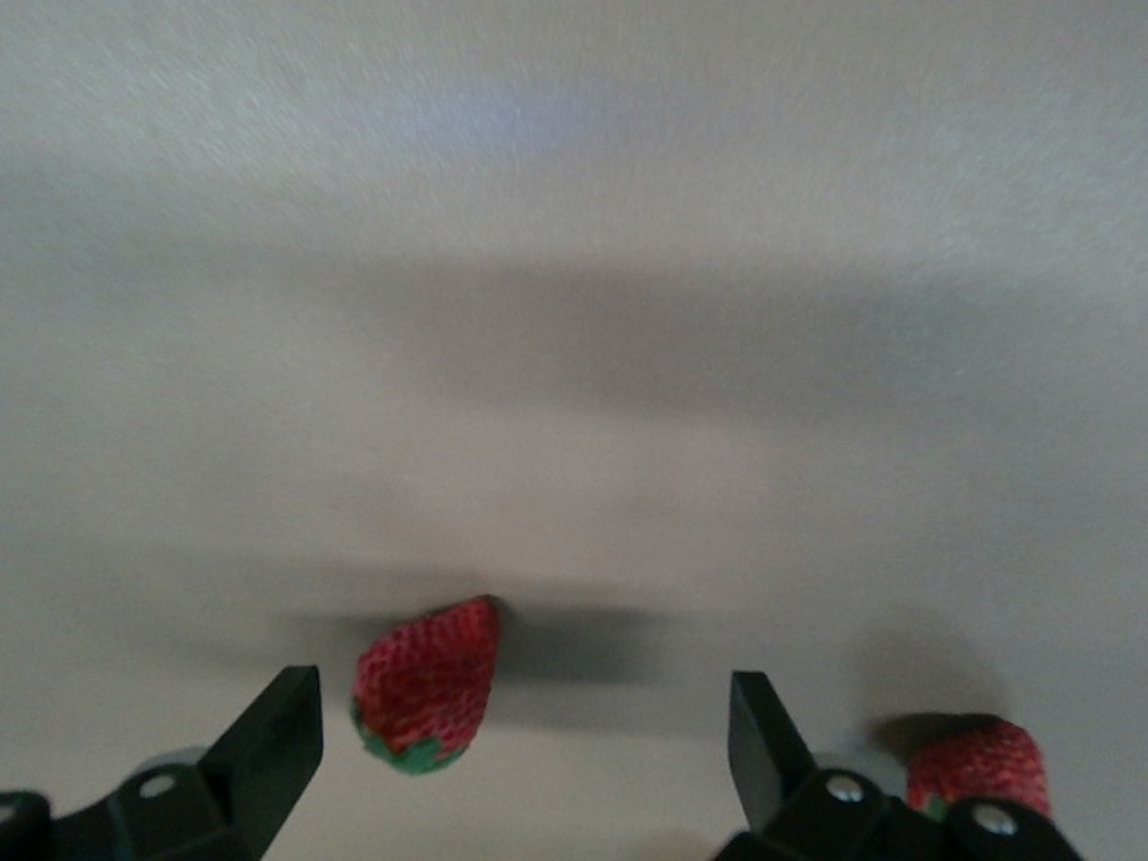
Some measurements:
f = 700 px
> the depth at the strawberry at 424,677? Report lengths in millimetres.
145
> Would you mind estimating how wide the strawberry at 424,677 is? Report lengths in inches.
1.1
